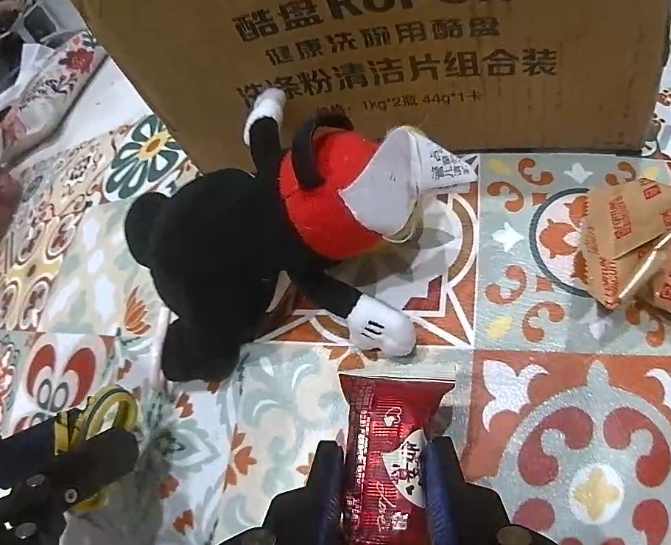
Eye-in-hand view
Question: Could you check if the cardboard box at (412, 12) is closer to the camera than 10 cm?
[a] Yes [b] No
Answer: b

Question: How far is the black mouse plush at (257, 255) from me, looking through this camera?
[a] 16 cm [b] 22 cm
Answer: a

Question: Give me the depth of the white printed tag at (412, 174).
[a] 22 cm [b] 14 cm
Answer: b

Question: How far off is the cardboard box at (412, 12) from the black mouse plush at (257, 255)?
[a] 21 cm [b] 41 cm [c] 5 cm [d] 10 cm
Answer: d

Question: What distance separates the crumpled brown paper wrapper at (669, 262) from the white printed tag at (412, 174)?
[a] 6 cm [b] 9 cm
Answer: b

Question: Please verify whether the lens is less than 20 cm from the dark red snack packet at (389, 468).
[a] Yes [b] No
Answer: a

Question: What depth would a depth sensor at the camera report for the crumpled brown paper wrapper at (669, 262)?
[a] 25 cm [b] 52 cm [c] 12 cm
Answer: c

